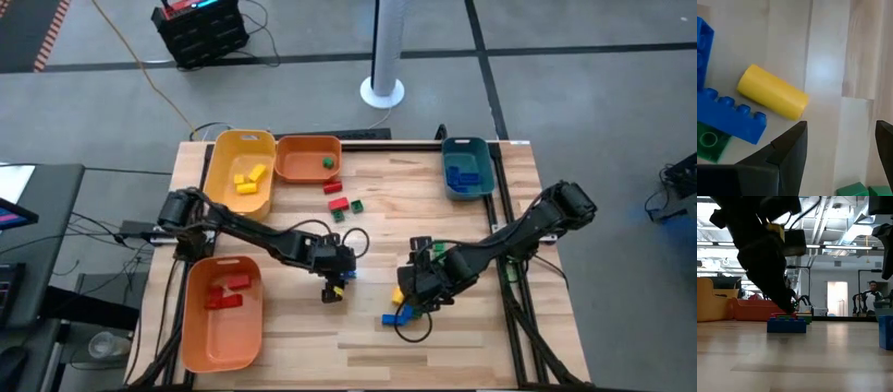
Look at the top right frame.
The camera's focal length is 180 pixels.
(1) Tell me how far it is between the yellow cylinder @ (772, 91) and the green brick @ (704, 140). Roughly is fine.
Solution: 7 centimetres
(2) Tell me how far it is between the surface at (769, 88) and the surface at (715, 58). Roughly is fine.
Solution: 6 centimetres
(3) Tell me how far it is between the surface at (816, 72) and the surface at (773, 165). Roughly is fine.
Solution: 14 centimetres
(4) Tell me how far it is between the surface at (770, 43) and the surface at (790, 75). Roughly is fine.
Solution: 4 centimetres
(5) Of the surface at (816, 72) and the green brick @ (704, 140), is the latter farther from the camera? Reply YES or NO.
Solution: NO
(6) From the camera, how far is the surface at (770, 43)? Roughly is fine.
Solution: 19 centimetres
